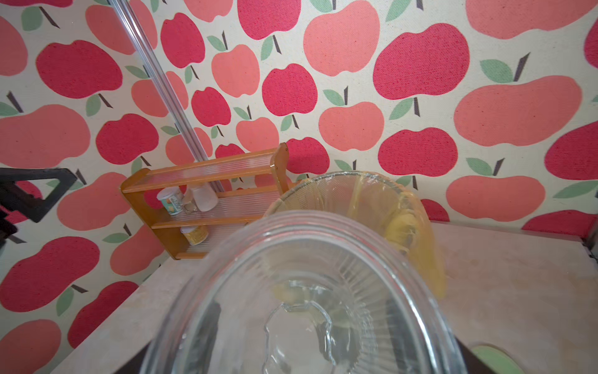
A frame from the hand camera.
[request] Is the spot at x=462, y=209 nearer the camera than the spot at x=113, y=125, or is it the reverse? Use a full sentence.
[reply] Of the spot at x=462, y=209 and the spot at x=113, y=125, the one in front from the camera's view is the spot at x=462, y=209.
[request] The spot at x=94, y=237 closer than the spot at x=217, y=293? Answer yes or no.
[reply] no
[request] Looking at this photo, what's the depth of the spot at x=128, y=139? Use a full sentence.
[reply] Along the camera's viewing axis, the spot at x=128, y=139 is 28.2 in out.
